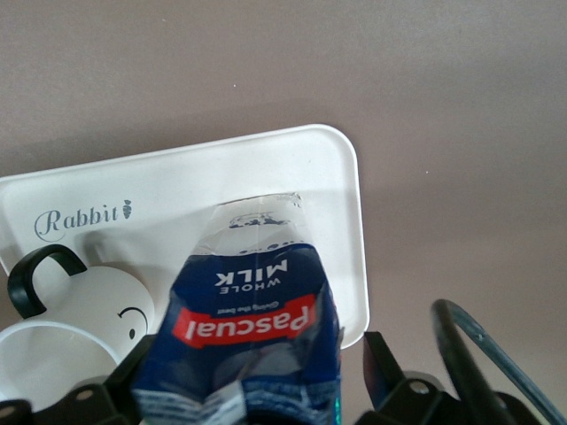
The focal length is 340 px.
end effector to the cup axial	12.8 centimetres
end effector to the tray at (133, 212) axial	13.0 centimetres
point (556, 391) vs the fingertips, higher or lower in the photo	Lower
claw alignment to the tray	Left by 11.6 centimetres and up by 4.6 centimetres
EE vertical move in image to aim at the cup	Down
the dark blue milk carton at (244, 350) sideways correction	Left by 0.3 centimetres
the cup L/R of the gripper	Left
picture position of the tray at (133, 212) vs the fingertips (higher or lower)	Higher
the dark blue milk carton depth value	11.4 centimetres
